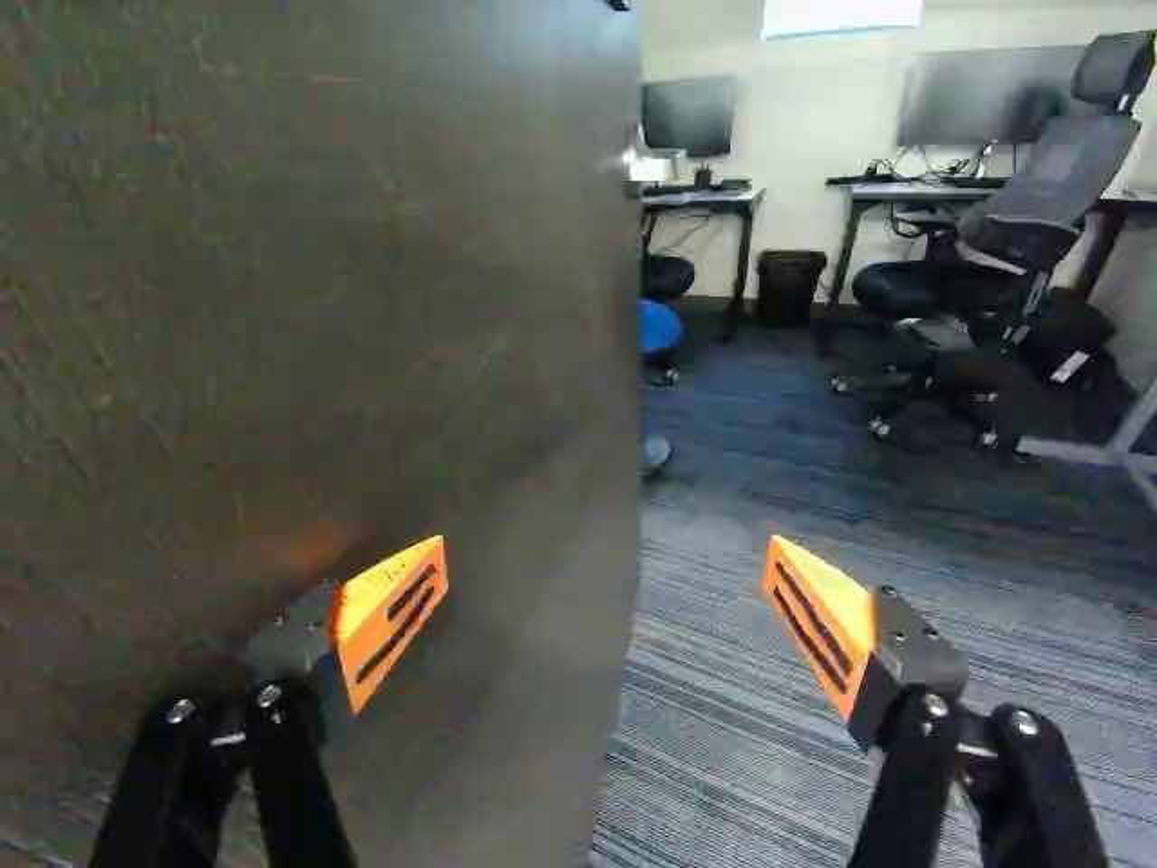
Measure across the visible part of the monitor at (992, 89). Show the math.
Real size ≈ 36.1 cm
Edges: (991, 50), (995, 139)
Size in pixels = √((995 - 991)² + (139 - 50)²) = 89 px
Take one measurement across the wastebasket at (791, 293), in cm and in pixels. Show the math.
Real size ≈ 42.7 cm
Edges: (791, 252), (791, 326)
Size in pixels = 326 - 252 = 74 px
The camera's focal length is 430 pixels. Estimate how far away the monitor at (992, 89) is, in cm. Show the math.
Depth = focal length × real size / size in pixels = 430 × 36.1 / 89 = 174.4 cm
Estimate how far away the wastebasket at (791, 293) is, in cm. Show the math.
Depth = focal length × real size / size in pixels = 430 × 42.7 / 74 = 248.1 cm
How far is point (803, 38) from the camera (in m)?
2.071
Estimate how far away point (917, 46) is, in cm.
192.3
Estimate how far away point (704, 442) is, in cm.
175.9
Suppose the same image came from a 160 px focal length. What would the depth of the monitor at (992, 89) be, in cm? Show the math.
Depth = focal length × real size / size in pixels = 160 × 36.1 / 89 = 64.9 cm
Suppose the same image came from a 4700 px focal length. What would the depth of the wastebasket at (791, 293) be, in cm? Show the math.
Depth = focal length × real size / size in pixels = 4700 × 42.7 / 74 = 2712.0 cm
